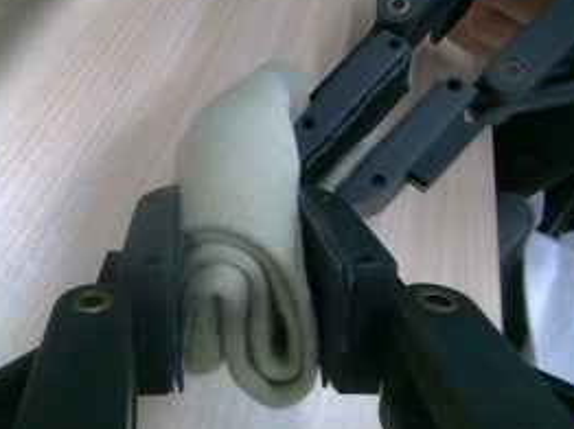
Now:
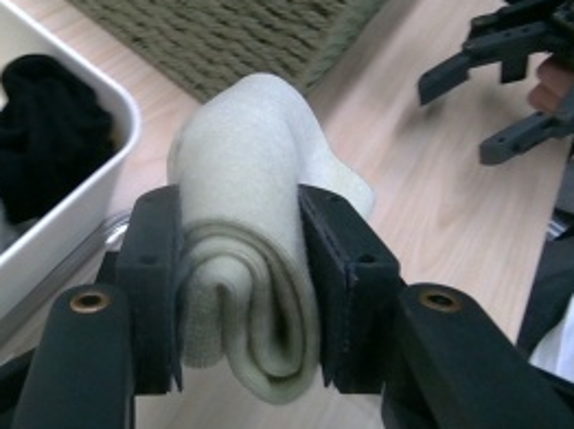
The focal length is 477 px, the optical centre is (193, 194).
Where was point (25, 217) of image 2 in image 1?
out of view
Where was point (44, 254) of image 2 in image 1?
out of view
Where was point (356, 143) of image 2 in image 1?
[83, 118]
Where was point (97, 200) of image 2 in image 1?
out of view
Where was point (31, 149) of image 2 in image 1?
out of view
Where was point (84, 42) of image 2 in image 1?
out of view
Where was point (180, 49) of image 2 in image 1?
out of view
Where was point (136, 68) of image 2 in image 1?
out of view
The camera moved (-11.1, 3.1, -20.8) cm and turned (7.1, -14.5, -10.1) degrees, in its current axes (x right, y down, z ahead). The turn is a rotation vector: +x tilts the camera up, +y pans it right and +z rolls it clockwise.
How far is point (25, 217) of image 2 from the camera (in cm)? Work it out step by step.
Match in image 1: out of view, so can't triangulate
Estimated depth: about 18.6 cm
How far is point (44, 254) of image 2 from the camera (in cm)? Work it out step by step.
Match in image 1: out of view, so can't triangulate
Estimated depth: about 20.5 cm
